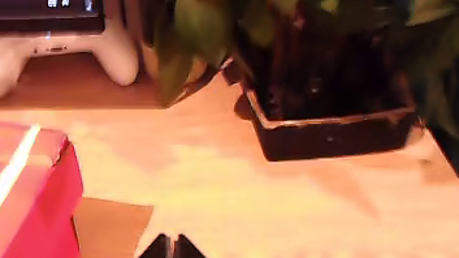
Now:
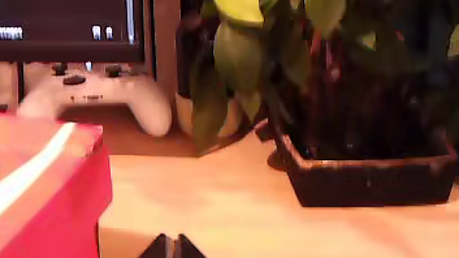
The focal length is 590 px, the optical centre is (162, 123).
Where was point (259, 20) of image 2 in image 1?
out of view
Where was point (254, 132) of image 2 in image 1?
[220, 73]
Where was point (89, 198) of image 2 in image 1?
[61, 200]
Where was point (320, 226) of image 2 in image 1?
[284, 181]
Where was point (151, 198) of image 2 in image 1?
[122, 158]
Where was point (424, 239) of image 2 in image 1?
[381, 190]
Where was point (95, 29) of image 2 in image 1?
out of view
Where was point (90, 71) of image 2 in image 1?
hidden
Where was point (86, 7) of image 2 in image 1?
out of view
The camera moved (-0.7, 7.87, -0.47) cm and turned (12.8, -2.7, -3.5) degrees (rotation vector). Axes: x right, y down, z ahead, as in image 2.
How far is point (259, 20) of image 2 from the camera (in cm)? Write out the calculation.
Match in image 1: out of view, so can't triangulate
Depth by eye ≈ 42.5 cm
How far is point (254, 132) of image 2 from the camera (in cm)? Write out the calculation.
Match in image 1: (220, 73)
Lens distortion: small
With the camera's turn undone = (220, 73) rotated by (-12.8, 2.7, 3.5) degrees = (248, 210)
Parallax in y = 210 - 132 = 78 px
Pixels from centre = 210 - 123 = 87 px
Depth = (focal length * move down - pixels from centre * move ahead) / parallax = (590 * 7.87 - 87 * (-0.47)) / 78 = (4643.3 - (-40.89)) / 78 = 4684.19 / 78 = 60.1 cm
